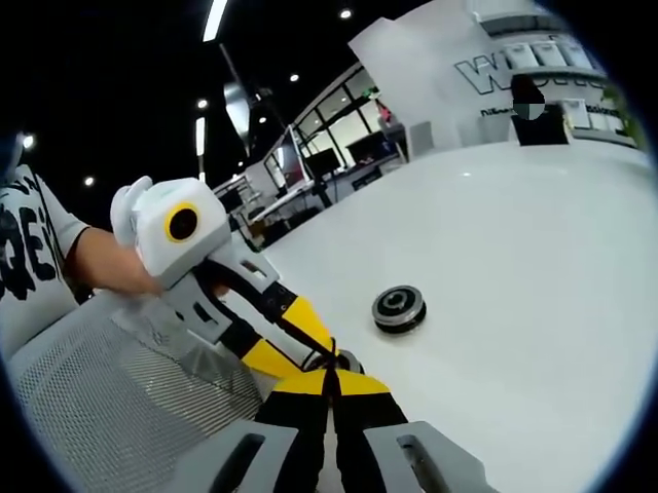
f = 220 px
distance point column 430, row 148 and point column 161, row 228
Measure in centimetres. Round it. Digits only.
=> 200
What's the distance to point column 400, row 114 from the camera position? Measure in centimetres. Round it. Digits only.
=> 204
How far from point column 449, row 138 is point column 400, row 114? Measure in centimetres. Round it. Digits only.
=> 65
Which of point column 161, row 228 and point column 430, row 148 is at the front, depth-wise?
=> point column 161, row 228
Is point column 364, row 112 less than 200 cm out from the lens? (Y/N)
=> N
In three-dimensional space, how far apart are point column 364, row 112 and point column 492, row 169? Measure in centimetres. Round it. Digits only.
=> 337
